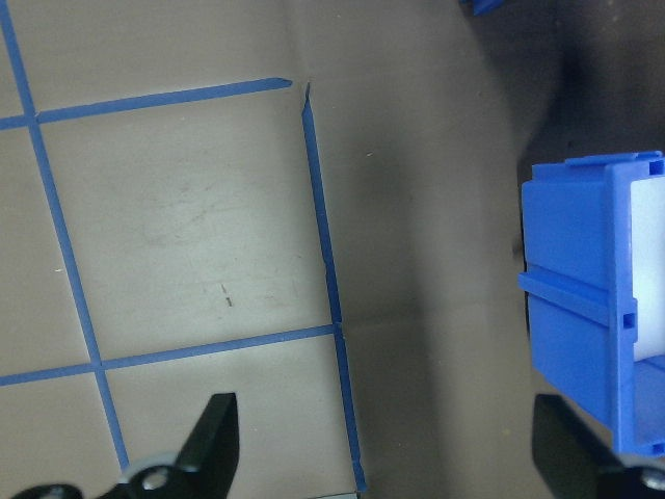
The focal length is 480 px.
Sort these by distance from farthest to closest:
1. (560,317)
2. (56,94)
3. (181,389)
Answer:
(181,389) → (56,94) → (560,317)

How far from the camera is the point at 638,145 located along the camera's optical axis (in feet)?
1.516

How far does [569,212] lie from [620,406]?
5.34 inches

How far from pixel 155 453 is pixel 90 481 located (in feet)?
0.247

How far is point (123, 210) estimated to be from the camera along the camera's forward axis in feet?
1.464

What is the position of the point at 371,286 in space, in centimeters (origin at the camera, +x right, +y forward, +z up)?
(3.4, 47.6, -3.6)

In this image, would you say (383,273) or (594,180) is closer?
(594,180)

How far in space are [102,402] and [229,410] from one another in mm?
424

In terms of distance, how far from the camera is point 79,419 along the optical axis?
0.487 metres

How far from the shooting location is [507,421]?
515 mm

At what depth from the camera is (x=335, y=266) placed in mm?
470

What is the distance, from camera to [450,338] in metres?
0.492

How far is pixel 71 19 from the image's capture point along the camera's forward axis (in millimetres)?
410

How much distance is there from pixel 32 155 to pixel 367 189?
0.305m

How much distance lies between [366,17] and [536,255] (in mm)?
254

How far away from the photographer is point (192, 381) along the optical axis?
486 millimetres

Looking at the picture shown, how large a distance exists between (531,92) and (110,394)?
504 millimetres

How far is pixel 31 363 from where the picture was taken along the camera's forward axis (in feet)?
1.547

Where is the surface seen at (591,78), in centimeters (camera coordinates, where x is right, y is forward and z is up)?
(23.7, 44.7, 16.0)

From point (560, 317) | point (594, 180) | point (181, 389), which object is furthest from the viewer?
point (181, 389)

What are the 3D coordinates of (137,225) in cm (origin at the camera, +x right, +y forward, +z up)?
(-18.6, 45.0, 2.3)

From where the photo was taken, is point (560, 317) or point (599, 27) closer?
point (560, 317)
